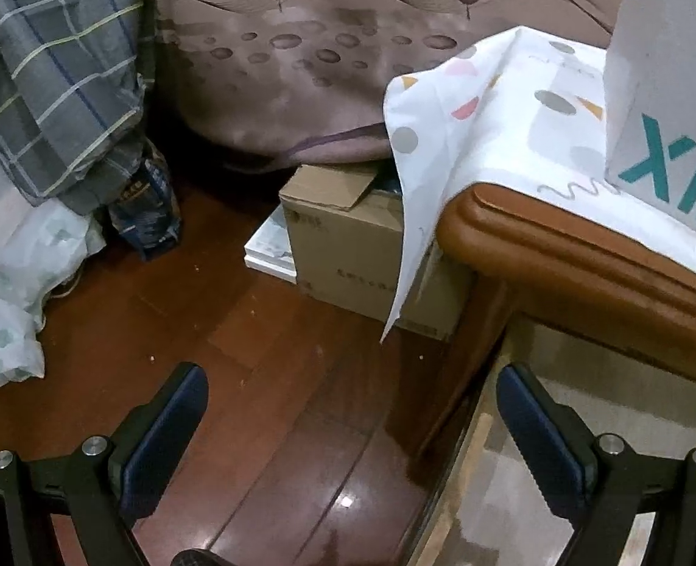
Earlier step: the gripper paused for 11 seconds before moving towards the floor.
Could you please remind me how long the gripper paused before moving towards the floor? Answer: 11 seconds
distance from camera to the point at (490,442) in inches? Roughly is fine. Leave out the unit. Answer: 11
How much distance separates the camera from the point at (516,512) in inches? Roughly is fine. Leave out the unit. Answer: 10
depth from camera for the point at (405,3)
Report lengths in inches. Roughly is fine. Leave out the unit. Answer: 15
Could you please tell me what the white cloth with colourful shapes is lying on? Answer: It is lying on the brown wooden furniture on the right.
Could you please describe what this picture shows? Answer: A gripper's two dark fingers are seen above a reddish-brown wood floor in a cluttered room, with patterned fabrics, bags, a cardboard box and a wooden piece of furniture draped with a cloth.
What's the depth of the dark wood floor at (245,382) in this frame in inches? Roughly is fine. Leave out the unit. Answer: 24
